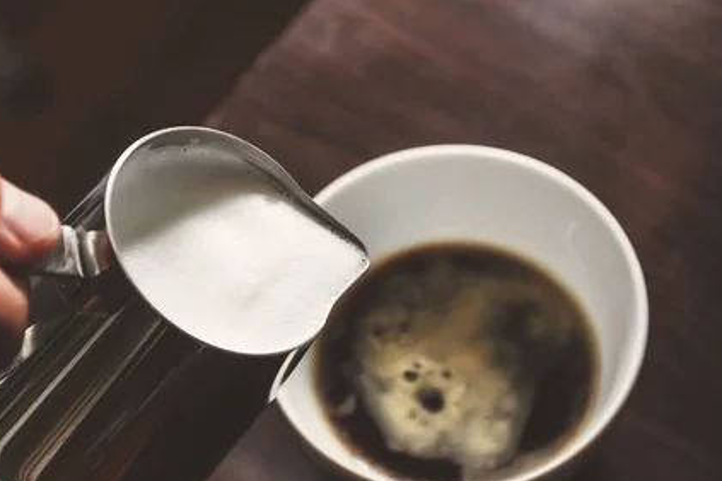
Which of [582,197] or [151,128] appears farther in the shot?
[151,128]

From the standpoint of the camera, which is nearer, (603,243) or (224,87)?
(603,243)

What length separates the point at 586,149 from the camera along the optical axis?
0.55 metres

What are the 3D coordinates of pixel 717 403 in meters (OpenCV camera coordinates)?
(0.16, 0.07, 0.47)

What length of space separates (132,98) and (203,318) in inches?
35.8

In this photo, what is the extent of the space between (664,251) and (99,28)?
901 mm

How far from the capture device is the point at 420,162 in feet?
1.60

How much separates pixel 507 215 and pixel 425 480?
0.13 m

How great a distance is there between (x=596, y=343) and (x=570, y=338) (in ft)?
0.04

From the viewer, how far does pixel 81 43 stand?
124cm

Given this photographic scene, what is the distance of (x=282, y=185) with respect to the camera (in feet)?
1.18

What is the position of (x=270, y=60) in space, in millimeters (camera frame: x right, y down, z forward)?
(-51, -102, 596)

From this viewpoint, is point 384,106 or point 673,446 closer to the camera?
point 673,446

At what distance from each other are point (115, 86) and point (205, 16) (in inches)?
5.4

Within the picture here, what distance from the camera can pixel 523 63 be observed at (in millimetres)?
581

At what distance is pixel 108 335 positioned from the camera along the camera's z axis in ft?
1.05

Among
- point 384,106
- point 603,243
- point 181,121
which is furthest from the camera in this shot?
point 181,121

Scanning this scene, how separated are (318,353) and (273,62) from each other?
0.19m

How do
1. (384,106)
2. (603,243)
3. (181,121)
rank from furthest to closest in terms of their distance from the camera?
(181,121) → (384,106) → (603,243)

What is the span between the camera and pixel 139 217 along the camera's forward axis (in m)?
0.33

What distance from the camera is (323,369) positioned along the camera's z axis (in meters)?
0.49

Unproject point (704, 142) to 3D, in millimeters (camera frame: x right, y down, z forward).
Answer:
(177, -51, 547)

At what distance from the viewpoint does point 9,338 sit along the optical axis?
30 centimetres
